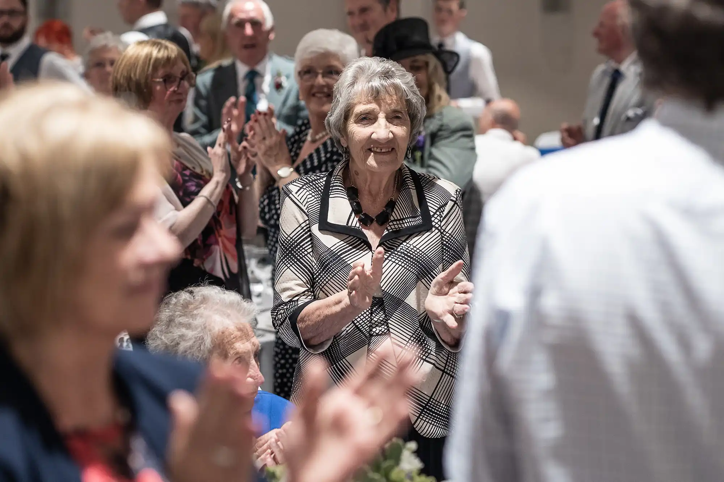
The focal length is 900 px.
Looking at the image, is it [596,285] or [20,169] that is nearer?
[20,169]

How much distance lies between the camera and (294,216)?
2.61 meters

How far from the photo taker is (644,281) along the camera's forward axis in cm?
108

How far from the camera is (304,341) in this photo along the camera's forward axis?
2508 mm

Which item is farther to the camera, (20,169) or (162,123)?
(162,123)

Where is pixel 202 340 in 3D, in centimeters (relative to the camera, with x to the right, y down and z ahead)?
(-43, 26, 240)

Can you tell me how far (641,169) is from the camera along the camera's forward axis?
3.58ft

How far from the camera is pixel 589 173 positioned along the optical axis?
1.10 meters

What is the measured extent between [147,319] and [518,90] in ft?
27.5

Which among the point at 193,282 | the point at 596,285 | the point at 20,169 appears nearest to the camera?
the point at 20,169

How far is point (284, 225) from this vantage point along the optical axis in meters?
2.62

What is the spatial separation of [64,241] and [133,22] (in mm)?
6047

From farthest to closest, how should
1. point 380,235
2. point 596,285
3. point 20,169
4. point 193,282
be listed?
point 193,282 → point 380,235 → point 596,285 → point 20,169

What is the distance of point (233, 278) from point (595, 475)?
7.41ft

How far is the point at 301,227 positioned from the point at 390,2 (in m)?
2.38

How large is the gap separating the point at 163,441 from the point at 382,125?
1679mm

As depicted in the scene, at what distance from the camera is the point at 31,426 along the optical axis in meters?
0.97

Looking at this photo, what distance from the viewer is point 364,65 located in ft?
8.79

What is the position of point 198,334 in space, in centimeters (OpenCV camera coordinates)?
(-44, 25, 240)

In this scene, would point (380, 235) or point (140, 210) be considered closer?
point (140, 210)

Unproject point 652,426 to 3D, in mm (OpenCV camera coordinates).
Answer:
(355, 227, 1099)

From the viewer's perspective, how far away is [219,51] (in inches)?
212

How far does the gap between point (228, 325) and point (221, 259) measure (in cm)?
78
